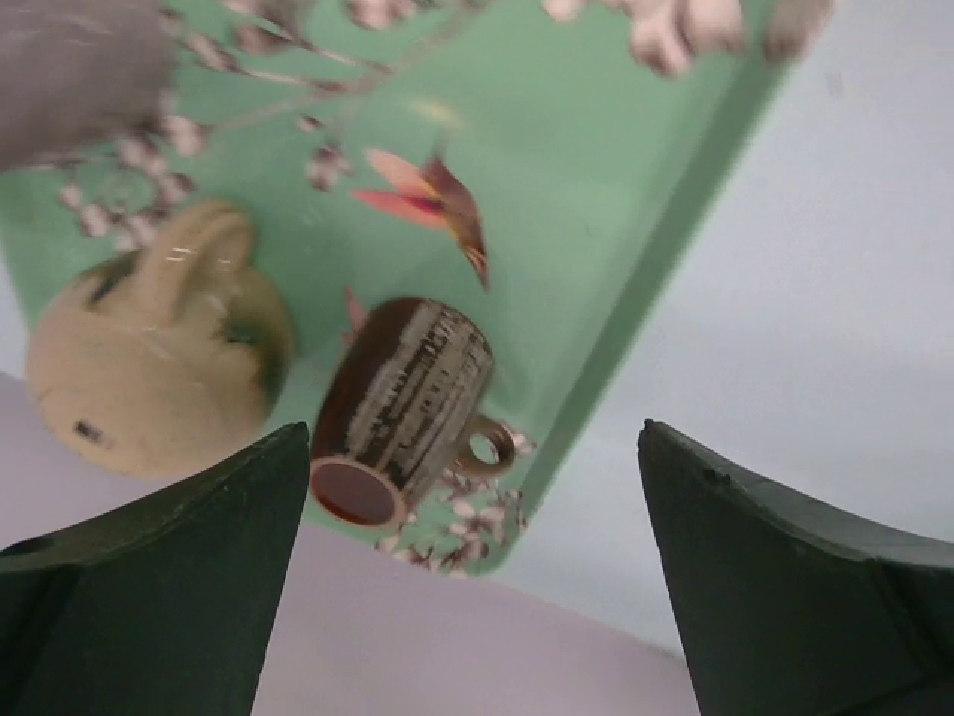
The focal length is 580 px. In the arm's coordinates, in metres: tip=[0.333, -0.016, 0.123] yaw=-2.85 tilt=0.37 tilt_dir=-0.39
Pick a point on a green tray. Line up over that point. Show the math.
Green tray: pixel (591, 160)
Where the gripper would land: (554, 249)
Offset right in the image ≈ 0.011 m
Offset up in the image ≈ 0.036 m
Image right, in the arm's axes = (cos(yaw), sin(yaw)) = (cos(-2.85), sin(-2.85)) = (-0.958, -0.287)
Image up, in the arm's axes = (-sin(yaw), cos(yaw)) = (0.287, -0.958)
Move = offset right * image right + offset up * image up = 0.011 * (-0.958, -0.287) + 0.036 * (0.287, -0.958) = (0.000, -0.038) m
Target = tip + move = (0.333, -0.016) + (0.000, -0.038) = (0.333, -0.054) m
Distance to move = sqrt(0.000^2 + (-0.038)^2) = 0.038 m
Lined up before moving (within 0.02 m)? 0.038 >= 0.02, so no
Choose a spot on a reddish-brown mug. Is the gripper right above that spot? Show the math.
Reddish-brown mug: pixel (398, 418)
Where the gripper would land: (554, 249)
Offset right in the image ≈ -0.043 m
Offset up in the image ≈ -0.042 m
Image right, in the arm's axes = (cos(yaw), sin(yaw)) = (cos(-2.85), sin(-2.85)) = (-0.958, -0.287)
Image up, in the arm's axes = (-sin(yaw), cos(yaw)) = (0.287, -0.958)
Move = offset right * image right + offset up * image up = -0.043 * (-0.958, -0.287) + (-0.042) * (0.287, -0.958) = (0.029, 0.053) m
Target = tip + move = (0.333, -0.016) + (0.029, 0.053) = (0.362, 0.037) m
Distance to move = sqrt(0.029^2 + 0.053^2) = 0.060 m
Lined up (within 0.02 m)? 0.060 >= 0.02, so no
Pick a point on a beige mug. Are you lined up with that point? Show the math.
Beige mug: pixel (160, 354)
Where the gripper would land: (554, 249)
Offset right in the image ≈ -0.136 m
Offset up in the image ≈ -0.026 m
Image right, in the arm's axes = (cos(yaw), sin(yaw)) = (cos(-2.85), sin(-2.85)) = (-0.958, -0.287)
Image up, in the arm's axes = (-sin(yaw), cos(yaw)) = (0.287, -0.958)
Move = offset right * image right + offset up * image up = -0.136 * (-0.958, -0.287) + (-0.026) * (0.287, -0.958) = (0.123, 0.064) m
Target = tip + move = (0.333, -0.016) + (0.123, 0.064) = (0.456, 0.048) m
Distance to move = sqrt(0.123^2 + 0.064^2) = 0.139 m
Lined up (within 0.02 m)? 0.139 >= 0.02, so no
